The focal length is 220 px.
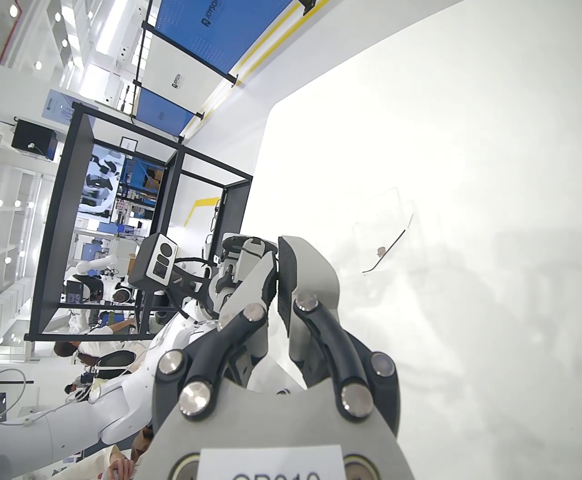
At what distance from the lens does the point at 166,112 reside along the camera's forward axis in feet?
13.398

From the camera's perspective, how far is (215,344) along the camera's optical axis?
7.6cm

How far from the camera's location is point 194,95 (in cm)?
377.8

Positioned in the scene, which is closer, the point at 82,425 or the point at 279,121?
the point at 82,425

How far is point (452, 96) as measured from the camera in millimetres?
253

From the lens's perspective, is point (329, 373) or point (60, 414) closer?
point (329, 373)

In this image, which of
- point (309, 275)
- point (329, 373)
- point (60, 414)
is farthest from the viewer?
point (60, 414)

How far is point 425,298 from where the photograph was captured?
0.244 m

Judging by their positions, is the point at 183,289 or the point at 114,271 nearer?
the point at 183,289

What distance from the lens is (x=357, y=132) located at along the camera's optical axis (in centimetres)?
36.7

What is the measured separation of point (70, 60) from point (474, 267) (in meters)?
6.538

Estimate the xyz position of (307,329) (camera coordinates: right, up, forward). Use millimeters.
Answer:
(8, -32, 84)

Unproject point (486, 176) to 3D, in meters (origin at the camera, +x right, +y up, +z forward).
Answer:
(0.214, 0.077, 0.216)

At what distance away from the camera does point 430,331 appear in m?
0.234

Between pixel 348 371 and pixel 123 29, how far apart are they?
6039mm

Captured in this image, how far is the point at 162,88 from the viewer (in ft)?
11.921

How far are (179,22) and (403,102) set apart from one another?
12.011 feet

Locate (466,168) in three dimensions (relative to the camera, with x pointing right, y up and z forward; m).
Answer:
(0.205, 0.089, 0.231)

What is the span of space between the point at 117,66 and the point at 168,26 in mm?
2260

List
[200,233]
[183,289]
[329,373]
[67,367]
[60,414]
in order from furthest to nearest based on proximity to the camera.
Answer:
[67,367] → [200,233] → [60,414] → [183,289] → [329,373]

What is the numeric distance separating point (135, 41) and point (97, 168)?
2.420 meters

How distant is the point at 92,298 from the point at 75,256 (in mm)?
3005

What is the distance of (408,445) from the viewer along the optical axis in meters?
0.224
